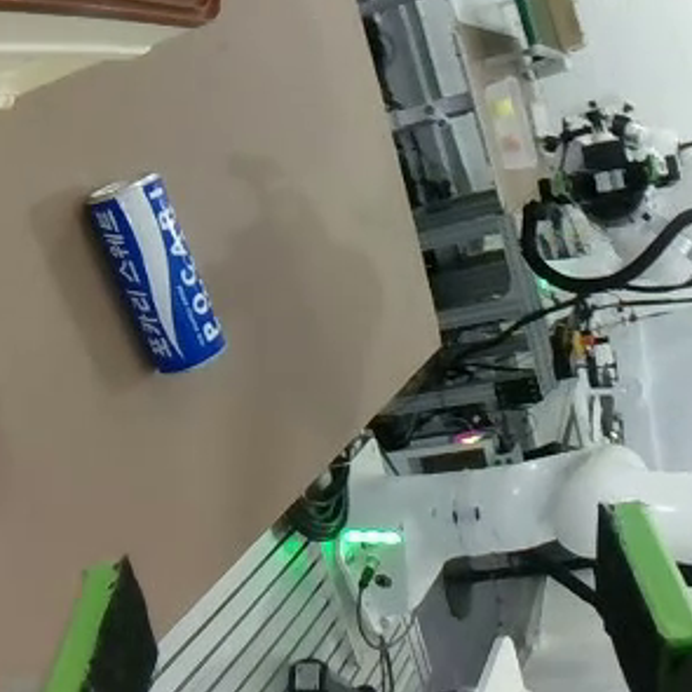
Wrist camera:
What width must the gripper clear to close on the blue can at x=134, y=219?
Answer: About 2.0 inches.
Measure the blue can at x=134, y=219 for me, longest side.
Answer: About 5.2 inches.
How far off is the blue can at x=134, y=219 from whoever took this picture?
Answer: About 21.2 inches.
